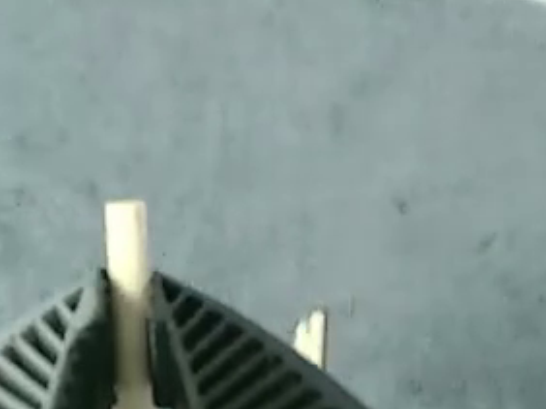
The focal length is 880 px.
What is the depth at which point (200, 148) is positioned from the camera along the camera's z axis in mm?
418

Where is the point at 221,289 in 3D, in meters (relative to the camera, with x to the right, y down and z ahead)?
(-0.022, 0.037, 0.386)

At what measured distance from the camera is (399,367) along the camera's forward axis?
37.2 centimetres

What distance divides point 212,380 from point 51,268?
0.965ft

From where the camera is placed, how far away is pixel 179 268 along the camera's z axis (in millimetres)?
391

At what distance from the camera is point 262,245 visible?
0.40 metres

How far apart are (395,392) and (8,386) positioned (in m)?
0.28

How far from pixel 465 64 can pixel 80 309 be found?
347 mm

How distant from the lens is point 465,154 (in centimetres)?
41.7

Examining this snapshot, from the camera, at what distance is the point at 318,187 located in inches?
16.14

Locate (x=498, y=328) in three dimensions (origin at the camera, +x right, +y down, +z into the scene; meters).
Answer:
(0.092, 0.051, 0.381)

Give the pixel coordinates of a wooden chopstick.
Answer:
[126, 231]

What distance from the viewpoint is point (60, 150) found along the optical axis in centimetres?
41.5

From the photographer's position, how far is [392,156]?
0.42 m
